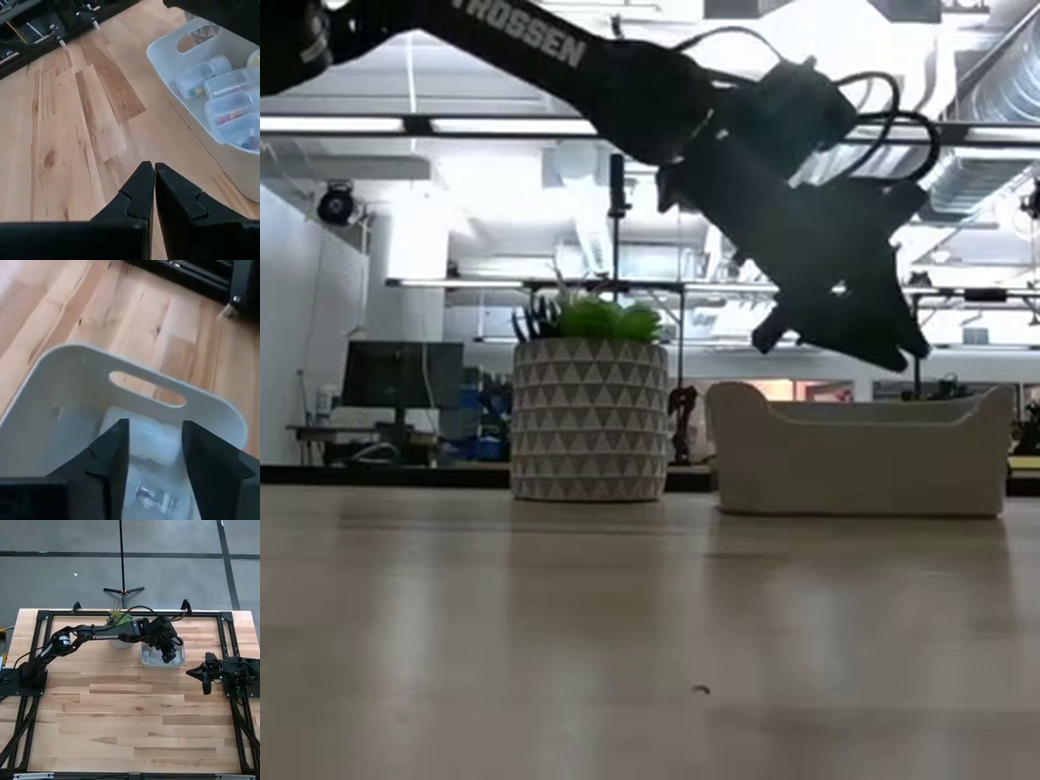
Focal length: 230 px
- What lateral and vertical jog brings the TCP onto the line toward the whitish bottle at [147, 440]?
- Left by 3 mm / down by 45 mm
- Along the approach direction, how far must the gripper still advance to reach the whitish bottle at [147, 440]?
- Approximately 67 mm
